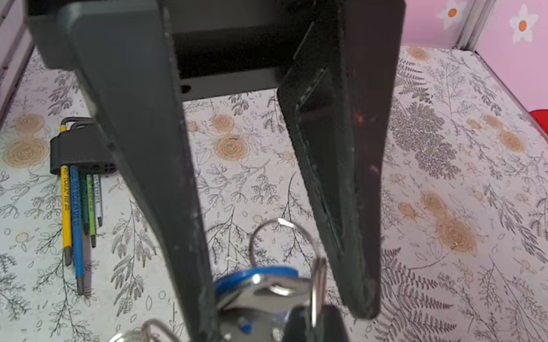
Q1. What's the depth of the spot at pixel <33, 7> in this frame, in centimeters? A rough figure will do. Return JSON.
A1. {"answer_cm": 12}

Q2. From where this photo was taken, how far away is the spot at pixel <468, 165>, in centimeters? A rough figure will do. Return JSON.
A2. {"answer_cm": 59}

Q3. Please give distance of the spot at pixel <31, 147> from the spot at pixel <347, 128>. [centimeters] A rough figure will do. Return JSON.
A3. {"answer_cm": 46}

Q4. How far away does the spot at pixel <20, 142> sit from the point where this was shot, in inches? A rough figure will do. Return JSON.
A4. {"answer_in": 19}

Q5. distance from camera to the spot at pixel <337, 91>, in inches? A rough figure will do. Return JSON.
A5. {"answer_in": 4}

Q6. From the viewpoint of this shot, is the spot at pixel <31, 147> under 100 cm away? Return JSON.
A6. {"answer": true}

